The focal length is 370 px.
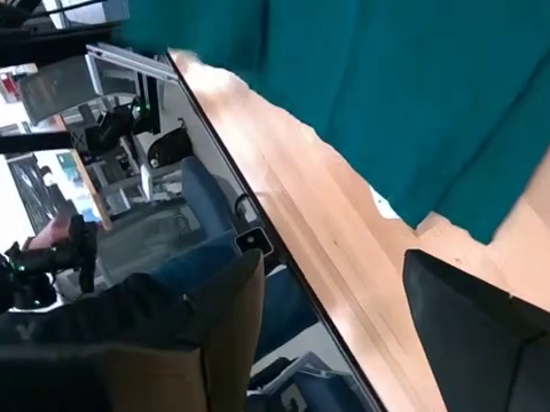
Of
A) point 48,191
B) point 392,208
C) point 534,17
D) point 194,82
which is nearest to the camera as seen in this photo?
point 534,17

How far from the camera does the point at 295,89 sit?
1.123 ft

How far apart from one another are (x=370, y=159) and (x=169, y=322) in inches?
9.57

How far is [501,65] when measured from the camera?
175 millimetres

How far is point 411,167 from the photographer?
24.9 cm

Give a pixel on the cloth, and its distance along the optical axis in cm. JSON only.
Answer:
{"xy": [410, 155], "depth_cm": 24.6}

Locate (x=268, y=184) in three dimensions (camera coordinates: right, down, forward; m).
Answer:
(-0.007, -0.027, 0.478)

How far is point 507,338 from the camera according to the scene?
2.35 inches

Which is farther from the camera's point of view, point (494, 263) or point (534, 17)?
point (494, 263)

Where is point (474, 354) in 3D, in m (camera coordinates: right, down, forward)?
(0.039, 0.029, 0.069)

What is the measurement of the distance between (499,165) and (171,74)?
558 millimetres

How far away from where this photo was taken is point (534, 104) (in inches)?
6.69

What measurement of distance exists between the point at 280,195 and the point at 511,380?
0.402 metres

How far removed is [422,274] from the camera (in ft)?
0.300

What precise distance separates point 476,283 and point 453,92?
15.8 cm

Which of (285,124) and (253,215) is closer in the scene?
(285,124)

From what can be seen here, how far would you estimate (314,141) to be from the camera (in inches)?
13.70

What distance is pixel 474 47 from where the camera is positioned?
0.600ft
